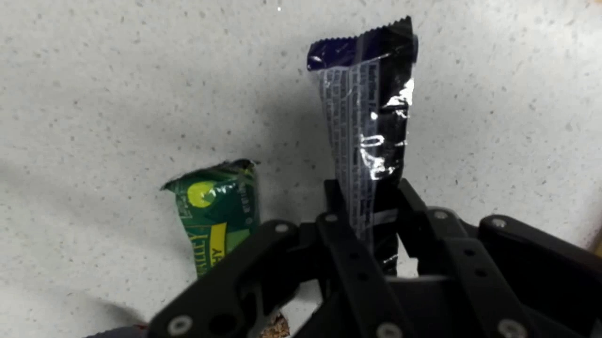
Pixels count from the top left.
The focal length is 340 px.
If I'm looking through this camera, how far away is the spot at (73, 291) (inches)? It's about 8.8 inches away.
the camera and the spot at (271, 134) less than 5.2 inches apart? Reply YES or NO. NO
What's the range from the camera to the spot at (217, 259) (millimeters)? I'd say 181 millimeters.
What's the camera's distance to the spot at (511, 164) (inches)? Looks like 7.2 inches.
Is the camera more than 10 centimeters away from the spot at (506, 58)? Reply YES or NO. YES
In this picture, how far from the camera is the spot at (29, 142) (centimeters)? It's about 19.6 centimeters away.
